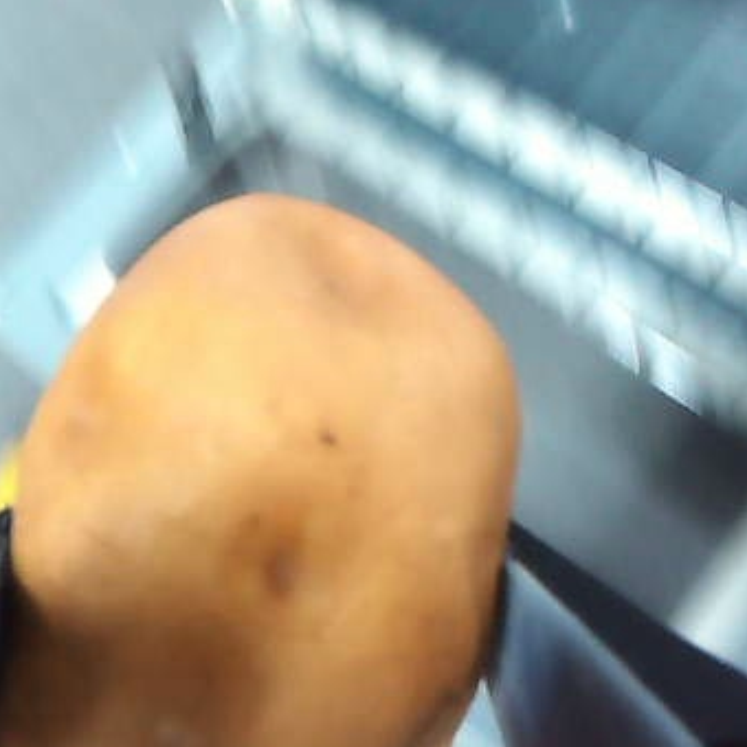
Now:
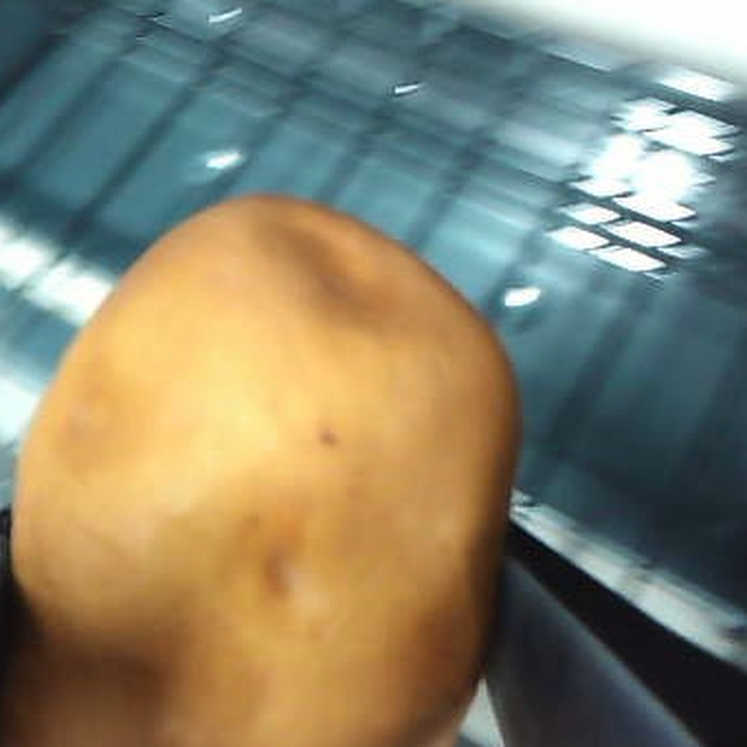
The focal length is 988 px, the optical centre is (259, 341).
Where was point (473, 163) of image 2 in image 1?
out of view
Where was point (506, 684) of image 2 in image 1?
on the gripper
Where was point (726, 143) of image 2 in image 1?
out of view
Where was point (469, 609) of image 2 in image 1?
on the gripper
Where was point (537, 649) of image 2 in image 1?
on the gripper
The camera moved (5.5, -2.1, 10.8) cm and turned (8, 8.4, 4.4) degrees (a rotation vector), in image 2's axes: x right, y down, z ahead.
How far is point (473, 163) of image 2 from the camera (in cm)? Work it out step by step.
In image 1: out of view, so can't triangulate
Depth ≈ 28.0 cm
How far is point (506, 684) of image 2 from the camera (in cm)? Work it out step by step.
In image 1: it moves with the camera, so can't triangulate
Depth ≈ 11.7 cm
